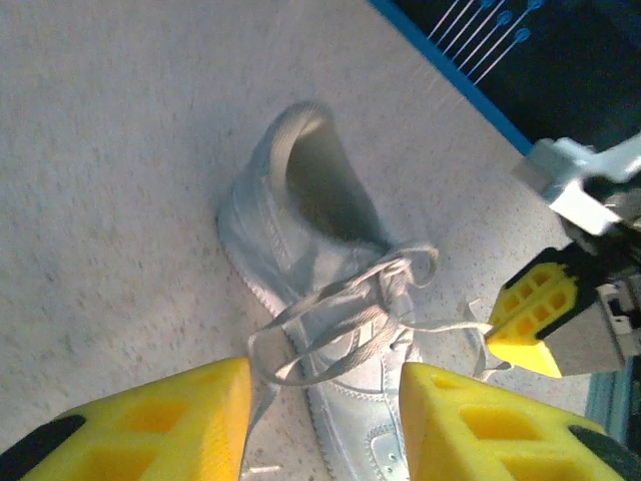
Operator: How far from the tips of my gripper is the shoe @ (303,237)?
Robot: Estimated at 4.9 in.
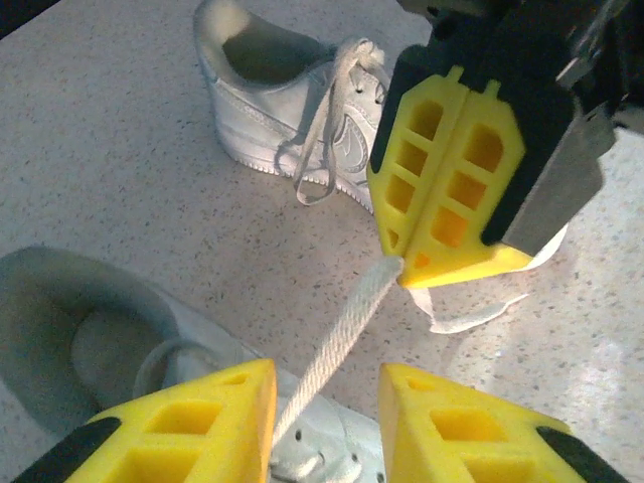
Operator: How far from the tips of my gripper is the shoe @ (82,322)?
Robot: Estimated at 6.9 in.
